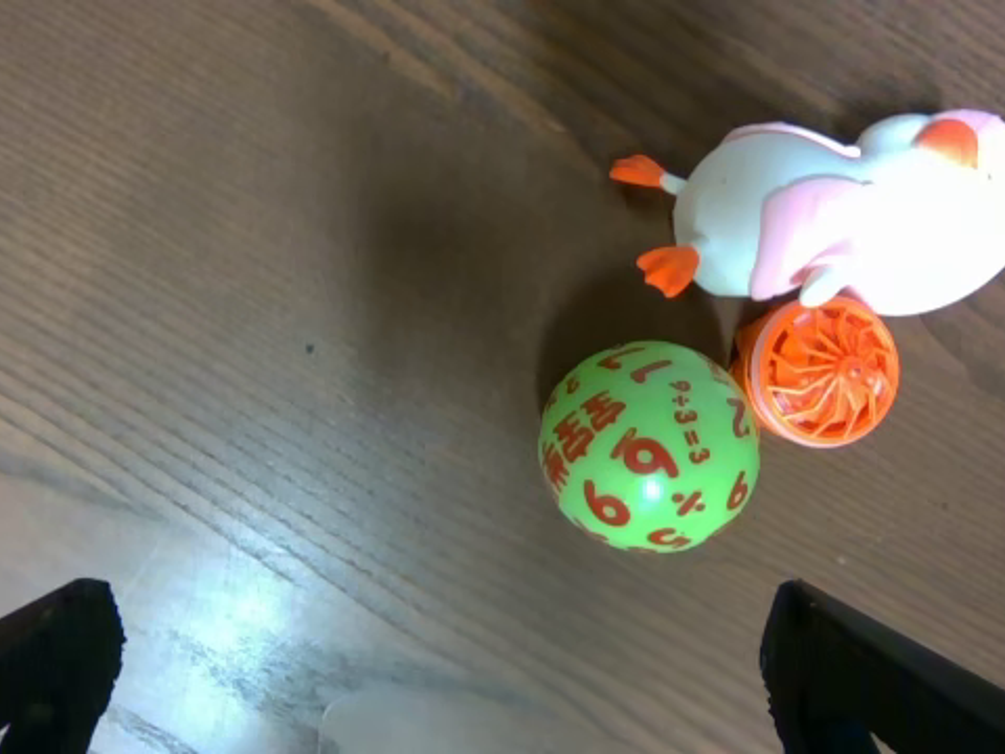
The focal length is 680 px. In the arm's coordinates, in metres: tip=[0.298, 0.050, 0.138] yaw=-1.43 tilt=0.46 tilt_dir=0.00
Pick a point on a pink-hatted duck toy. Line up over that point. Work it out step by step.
Pink-hatted duck toy: at (892, 218)
Spot straight below the gripper: (395, 472)
Error right in the image ~ 0.149 m
Error up in the image ~ 0.084 m
Image right, in the arm's axes = (cos(yaw), sin(yaw)) = (cos(-1.43), sin(-1.43)) = (0.140, -0.990)
Image up, in the arm's axes = (-sin(yaw), cos(yaw)) = (0.990, 0.140)
Move = error right * image right + error up * image up = 0.149 * (0.140, -0.990) + 0.084 * (0.990, 0.140) = (0.104, -0.136) m
Target = tip + move = (0.298, 0.050) + (0.104, -0.136) = (0.402, -0.086) m
Distance to move = sqrt(0.104**2 + (-0.136)**2) = 0.171 m
Already lined up (within 0.02 m)? 0.171 >= 0.02, so no
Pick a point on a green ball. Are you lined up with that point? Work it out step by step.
Green ball: at (650, 436)
Spot straight below the gripper: (395, 472)
Error right in the image ~ 0.067 m
Error up in the image ~ 0.018 m
Image right, in the arm's axes = (cos(yaw), sin(yaw)) = (cos(-1.43), sin(-1.43)) = (0.140, -0.990)
Image up, in the arm's axes = (-sin(yaw), cos(yaw)) = (0.990, 0.140)
Move = error right * image right + error up * image up = 0.067 * (0.140, -0.990) + 0.018 * (0.990, 0.140) = (0.027, -0.064) m
Target = tip + move = (0.298, 0.050) + (0.027, -0.064) = (0.325, -0.014) m
Distance to move = sqrt(0.027**2 + (-0.064)**2) = 0.069 m
Lined up (within 0.02 m)? 0.069 >= 0.02, so no
